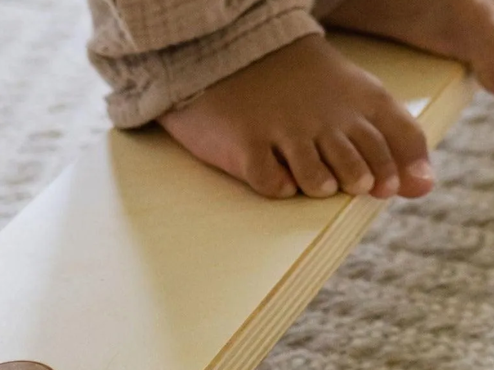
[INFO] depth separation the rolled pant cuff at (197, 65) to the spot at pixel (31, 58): 19.9 centimetres
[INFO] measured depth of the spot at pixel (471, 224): 106.0 centimetres
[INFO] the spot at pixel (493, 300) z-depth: 101.6 centimetres
